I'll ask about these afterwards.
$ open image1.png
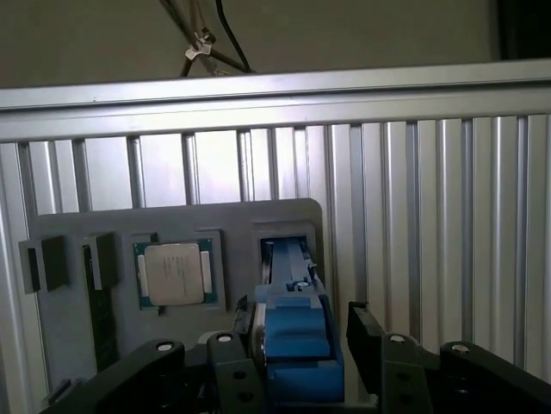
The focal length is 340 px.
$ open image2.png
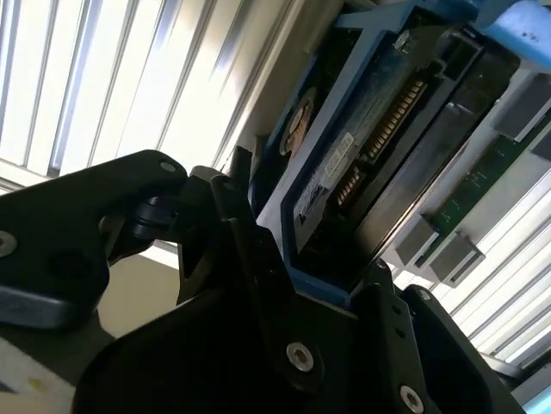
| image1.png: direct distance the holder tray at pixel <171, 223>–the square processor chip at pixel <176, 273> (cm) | 3.5 |
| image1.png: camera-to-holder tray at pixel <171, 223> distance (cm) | 23.8 |
